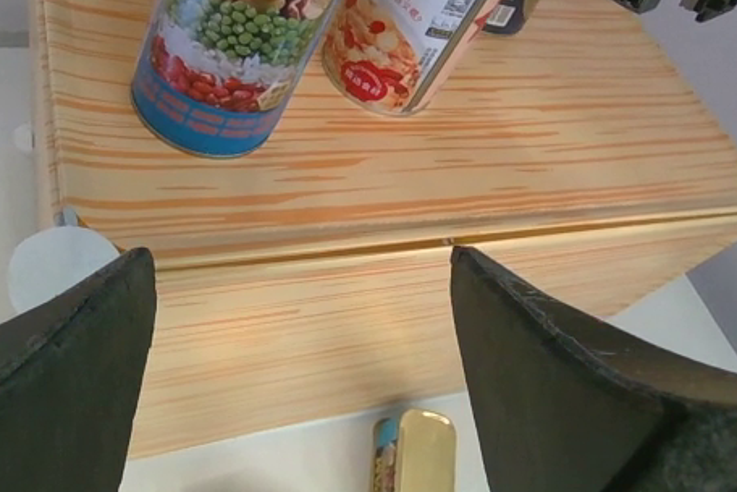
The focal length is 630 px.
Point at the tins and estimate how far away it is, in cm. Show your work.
Location: (414, 475)
Endpoints: (371, 475), (455, 483)
Apparent size = sqrt((455 - 371)**2 + (483 - 475)**2) = 84 px
True size ~ 6.6 cm
Depth = focal length * true size / apparent size = 630 * 6.6 / 84 = 49.5 cm
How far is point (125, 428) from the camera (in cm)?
12.5
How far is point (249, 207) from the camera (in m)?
0.249
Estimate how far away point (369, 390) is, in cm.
48.6
